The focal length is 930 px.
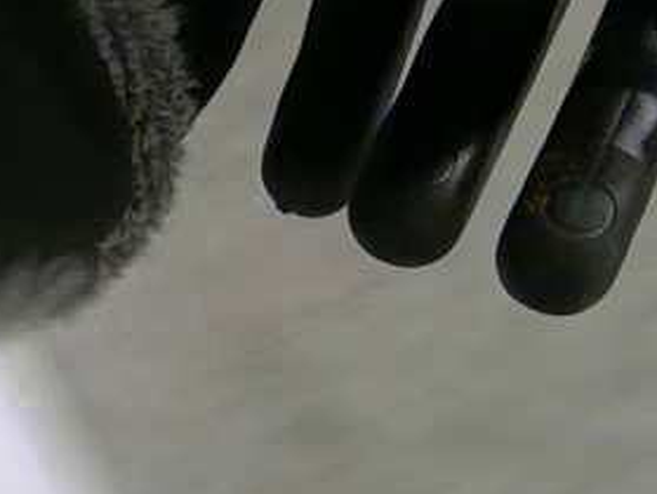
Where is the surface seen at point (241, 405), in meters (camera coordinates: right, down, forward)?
(-0.051, 0.093, 0.537)

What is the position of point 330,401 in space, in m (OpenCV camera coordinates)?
(0.001, 0.089, 0.532)

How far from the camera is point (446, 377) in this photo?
1.725 feet

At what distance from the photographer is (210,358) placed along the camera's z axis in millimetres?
538

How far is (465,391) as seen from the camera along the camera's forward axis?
1.724ft

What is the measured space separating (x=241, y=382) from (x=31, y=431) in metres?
0.13

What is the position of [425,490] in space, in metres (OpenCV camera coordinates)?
(0.055, 0.140, 0.530)

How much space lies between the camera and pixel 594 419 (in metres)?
0.52

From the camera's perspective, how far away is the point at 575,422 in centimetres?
52.3

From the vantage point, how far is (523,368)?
523 mm

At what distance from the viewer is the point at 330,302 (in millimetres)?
530

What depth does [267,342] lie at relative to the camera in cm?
53.4

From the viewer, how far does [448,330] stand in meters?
0.53

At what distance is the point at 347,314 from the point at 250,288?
0.06 meters
